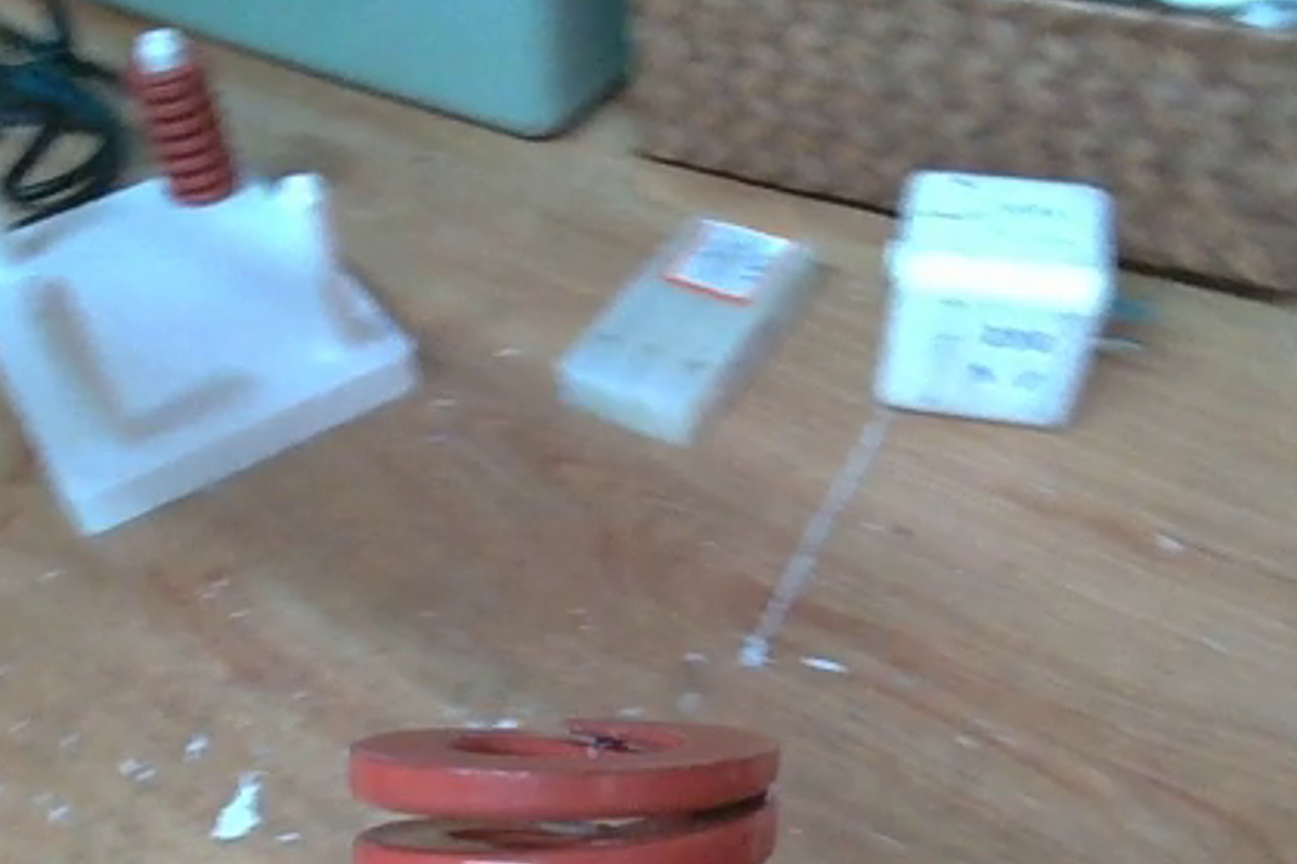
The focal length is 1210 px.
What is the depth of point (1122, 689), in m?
0.31
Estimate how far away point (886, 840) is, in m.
0.29
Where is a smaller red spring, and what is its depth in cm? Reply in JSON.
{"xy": [171, 82], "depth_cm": 42.2}
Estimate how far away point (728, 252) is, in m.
0.41
